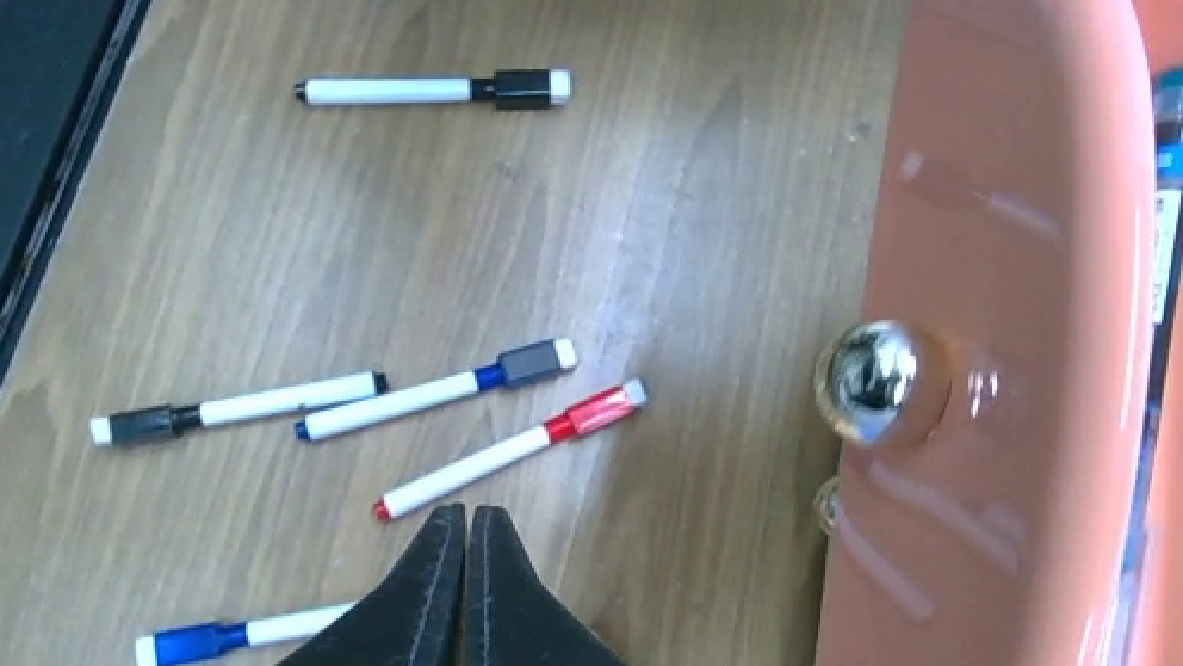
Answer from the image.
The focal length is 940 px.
> Going by the photo, to move the chrome knob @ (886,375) to where the blue marker @ (544,359) is, would you go right or left?
Left.
> In terms of the image's left and right, which way does the chrome knob go to reach the red marker @ (626,399)?
Left.
> Is the chrome knob narrower than a width of 5 cm?
Yep.
